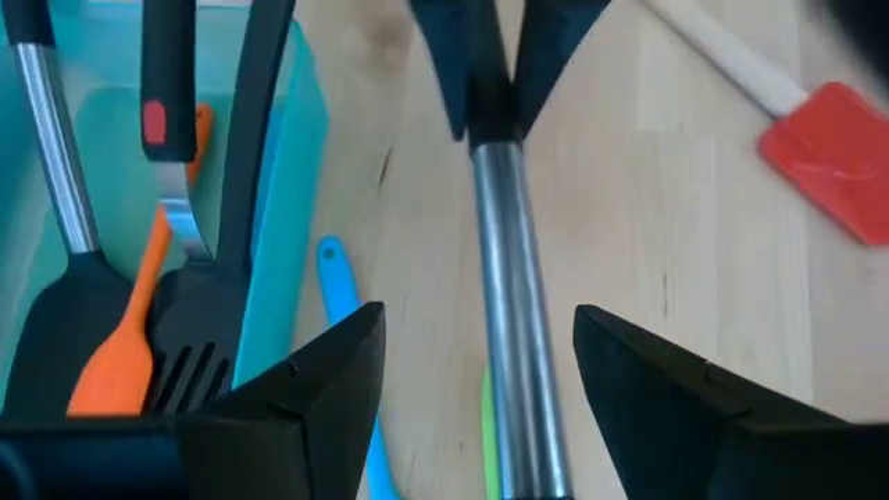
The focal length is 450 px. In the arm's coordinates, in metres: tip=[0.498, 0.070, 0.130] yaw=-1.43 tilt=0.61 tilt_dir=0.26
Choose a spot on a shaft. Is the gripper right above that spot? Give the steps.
Shaft: at (513, 320)
Spot straight below the gripper: (485, 329)
Gap right in the picture ~ 0.008 m
Gap up in the picture ~ 0.003 m
Picture right, in the arm's axes = (cos(yaw), sin(yaw)) = (cos(-1.43), sin(-1.43)) = (0.140, -0.990)
Picture up, in the arm's axes = (-sin(yaw), cos(yaw)) = (0.990, 0.140)
Move = gap right * picture right + gap up * picture up = 0.008 * (0.140, -0.990) + 0.003 * (0.990, 0.140) = (0.004, -0.007) m
New position = tip + move = (0.498, 0.070) + (0.004, -0.007) = (0.502, 0.063) m
Length of the move = sqrt(0.004**2 + (-0.007)**2) = 0.008 m
Lined up (within 0.02 m)? 0.008 < 0.02, so yes
